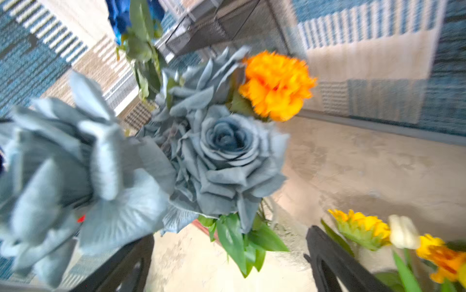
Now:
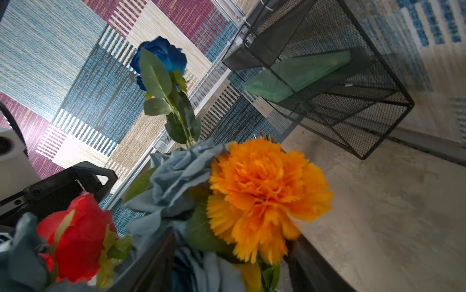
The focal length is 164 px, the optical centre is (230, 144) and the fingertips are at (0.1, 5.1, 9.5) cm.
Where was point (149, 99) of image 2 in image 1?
[131, 39]
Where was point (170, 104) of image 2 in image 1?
[152, 49]
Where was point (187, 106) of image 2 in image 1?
[162, 62]
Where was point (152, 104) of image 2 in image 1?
[134, 45]
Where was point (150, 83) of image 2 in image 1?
[136, 22]
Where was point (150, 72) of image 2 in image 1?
[138, 10]
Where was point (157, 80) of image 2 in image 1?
[143, 21]
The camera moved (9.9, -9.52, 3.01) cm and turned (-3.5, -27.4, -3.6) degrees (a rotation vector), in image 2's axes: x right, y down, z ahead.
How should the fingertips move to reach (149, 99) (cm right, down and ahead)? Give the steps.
Match in image 1: (131, 39)
Lens distortion: small
Corrected for the turn = (131, 39) rotated by (3.5, 27.4, 3.6) degrees = (224, 37)
Disparity in x = 224 - 149 = 75 px
Pixels from centre = 224 - 230 = -6 px
Depth = (focal length * move right - pixels from centre * move ahead) / disparity = (164 * 9.9 - (-6) * 3.01) / 75 = (1623.6 - (-18.06)) / 75 = 1641.66 / 75 = 21.9 cm
Right of the camera ≈ -10.9 cm
Down from the camera ≈ -5.6 cm
From the fingertips = (right, down, depth) - fingertips = (-10.9, -5.6, 21.9) - (0.1, 5.1, 9.5) = (-11.0, -10.7, 12.4) cm
If I closed now, would that point be between the fingertips? no
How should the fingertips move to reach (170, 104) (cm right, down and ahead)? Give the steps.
Match in image 1: (152, 49)
Lens distortion: small
Corrected for the turn = (152, 49) rotated by (3.5, 27.4, 3.6) degrees = (240, 43)
Disparity in x = 240 - 170 = 70 px
Pixels from centre = 240 - 230 = 10 px
Depth = (focal length * move right - pixels from centre * move ahead) / disparity = (164 * 9.9 - 10 * 3.01) / 70 = (1623.6 - 30.1) / 70 = 1593.5 / 70 = 22.8 cm
Right of the camera ≈ -8.2 cm
Down from the camera ≈ -5.2 cm
From the fingertips = (right, down, depth) - fingertips = (-8.2, -5.2, 22.8) - (0.1, 5.1, 9.5) = (-8.3, -10.3, 13.3) cm
If I closed now, would that point be between the fingertips? no
